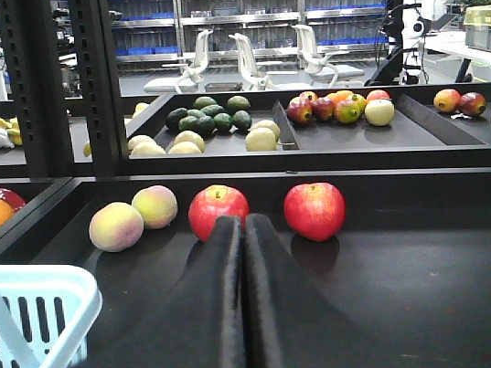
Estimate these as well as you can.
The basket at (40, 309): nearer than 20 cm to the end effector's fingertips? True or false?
False.
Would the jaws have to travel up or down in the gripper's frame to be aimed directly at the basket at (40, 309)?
Down.
